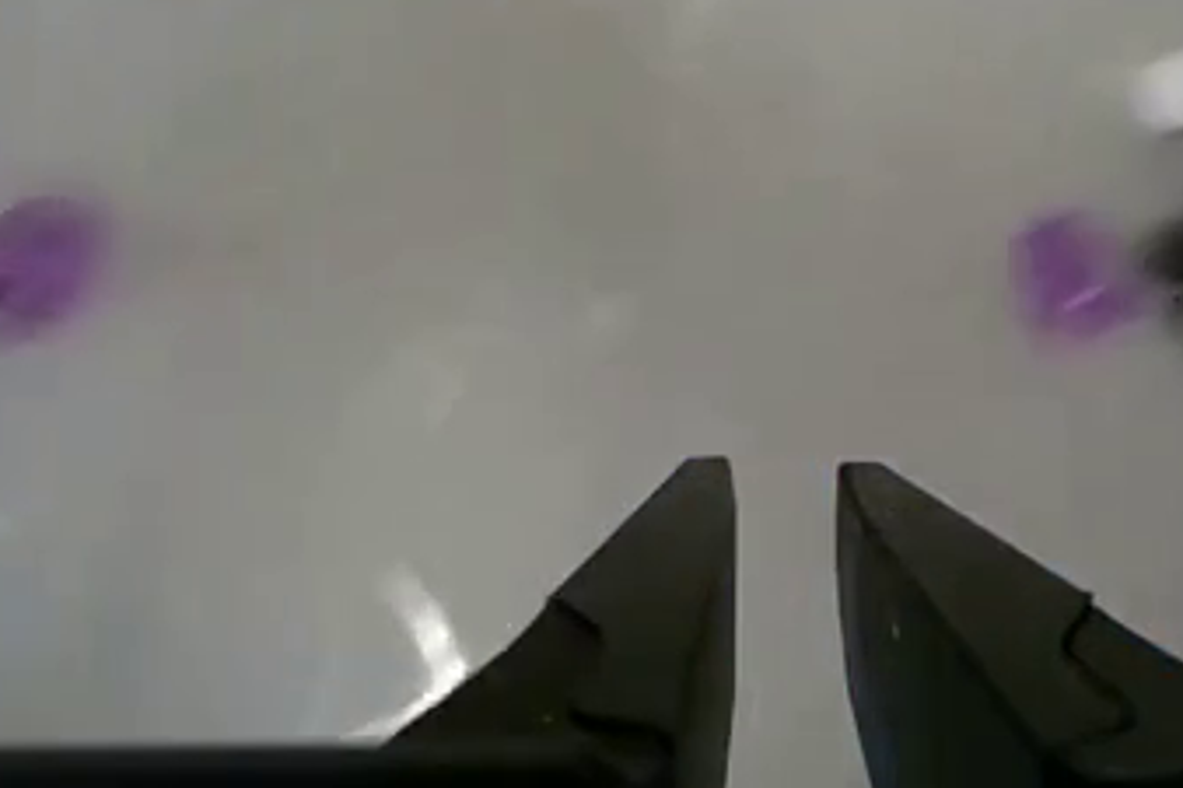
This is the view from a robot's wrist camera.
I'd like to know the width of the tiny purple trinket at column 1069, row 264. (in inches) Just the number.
0.8

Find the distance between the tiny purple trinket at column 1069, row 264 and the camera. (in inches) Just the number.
7.6

